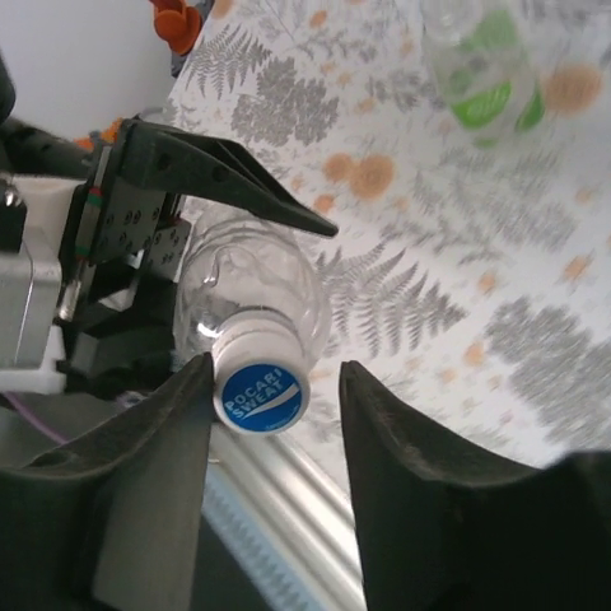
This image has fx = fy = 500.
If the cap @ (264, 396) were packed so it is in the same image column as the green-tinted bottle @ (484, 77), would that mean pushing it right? yes
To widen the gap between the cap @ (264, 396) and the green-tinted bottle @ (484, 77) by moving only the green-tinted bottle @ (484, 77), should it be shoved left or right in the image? right
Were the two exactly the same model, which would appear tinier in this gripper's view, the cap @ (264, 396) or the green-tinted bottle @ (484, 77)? the green-tinted bottle
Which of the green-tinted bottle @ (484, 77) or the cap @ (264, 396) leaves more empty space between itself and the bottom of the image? the green-tinted bottle
